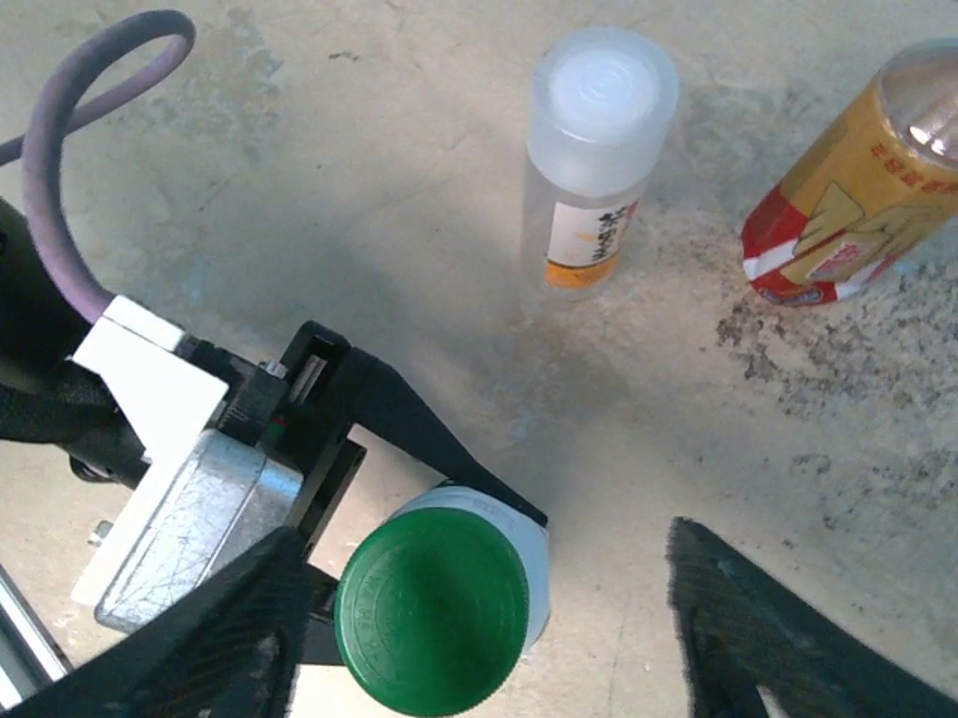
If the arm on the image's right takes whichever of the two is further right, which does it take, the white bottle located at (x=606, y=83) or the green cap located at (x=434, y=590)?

The white bottle.

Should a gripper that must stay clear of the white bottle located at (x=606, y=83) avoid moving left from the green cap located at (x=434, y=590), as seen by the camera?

No.

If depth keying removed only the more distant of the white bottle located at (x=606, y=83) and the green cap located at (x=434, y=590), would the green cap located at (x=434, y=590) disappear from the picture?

No.

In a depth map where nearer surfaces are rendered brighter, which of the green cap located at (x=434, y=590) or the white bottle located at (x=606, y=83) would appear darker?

The white bottle.

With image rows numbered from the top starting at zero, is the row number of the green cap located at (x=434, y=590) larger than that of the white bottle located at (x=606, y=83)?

Yes.

